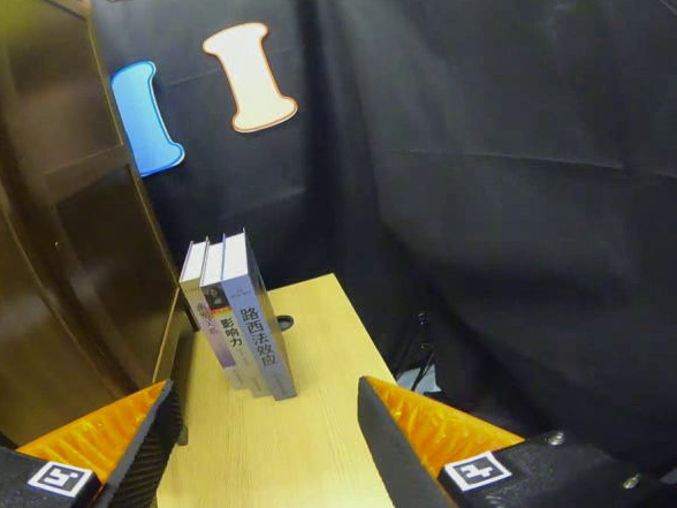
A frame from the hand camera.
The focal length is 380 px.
[request] I'd like the distance from the camera to the point at x=85, y=154. In centimetres, please. Tell me briefly.
[reply] Maybe 38.5 centimetres.
[request] What depth does the camera see the point at x=515, y=319 at? In centimetres, please. Tell me briefly.
[reply] Close to 58.6 centimetres.
[request] At what distance from the camera does the point at x=112, y=122 appear? In centimetres, please. Answer in a sentence.
[reply] It's roughly 50.2 centimetres from the lens.
[request] How far does the point at x=464, y=274 lie from the point of view of this shot? In centimetres, please. Answer in a sentence.
[reply] Its depth is about 65.8 centimetres.
[request] How much farther away does the point at x=359, y=460 sit than the point at x=31, y=384? In centimetres, please. Tell me briefly.
[reply] Estimated 18.2 centimetres.
[request] From where this photo was taken, how far away is the point at x=259, y=156? In centimetres, please. Answer in a sentence.
[reply] The camera is 84.6 centimetres from the point at x=259, y=156.
[request] Please determine how far apart the point at x=359, y=460 and the point at x=259, y=156 are. In centimetres, please. Tell me briefly.
[reply] Close to 75.3 centimetres.
